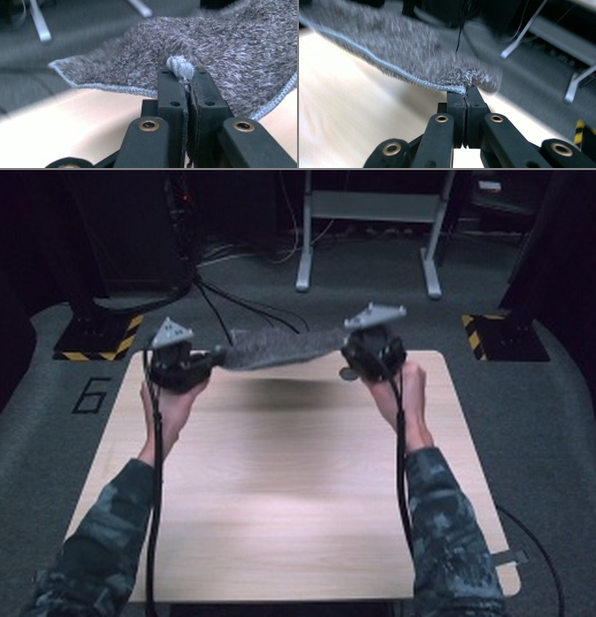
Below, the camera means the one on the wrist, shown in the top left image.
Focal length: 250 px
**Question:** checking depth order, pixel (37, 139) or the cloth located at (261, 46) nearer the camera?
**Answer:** The cloth located at (261, 46) is closest.

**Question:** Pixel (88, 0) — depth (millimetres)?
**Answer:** Maybe 2074 mm.

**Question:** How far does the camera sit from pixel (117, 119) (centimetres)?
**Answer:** Looks like 39 cm.

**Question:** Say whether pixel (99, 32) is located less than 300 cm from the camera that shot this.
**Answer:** yes

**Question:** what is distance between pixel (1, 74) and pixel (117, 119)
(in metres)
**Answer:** My estimate is 1.26 m.

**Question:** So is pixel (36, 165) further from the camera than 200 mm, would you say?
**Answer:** yes

